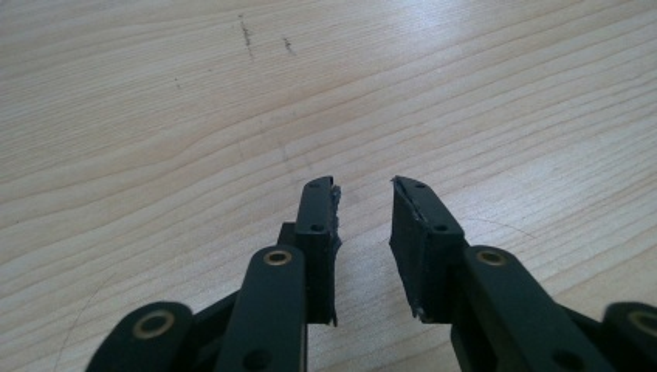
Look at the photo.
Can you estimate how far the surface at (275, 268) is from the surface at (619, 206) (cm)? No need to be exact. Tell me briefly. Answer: 14 centimetres
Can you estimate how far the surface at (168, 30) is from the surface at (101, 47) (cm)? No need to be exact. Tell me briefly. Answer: 4 centimetres
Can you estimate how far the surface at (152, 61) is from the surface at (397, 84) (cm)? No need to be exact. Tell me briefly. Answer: 14 centimetres
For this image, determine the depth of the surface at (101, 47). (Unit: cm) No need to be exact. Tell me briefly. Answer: Around 20 centimetres.
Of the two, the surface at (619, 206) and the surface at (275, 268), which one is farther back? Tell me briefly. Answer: The surface at (619, 206) is the more distant one.
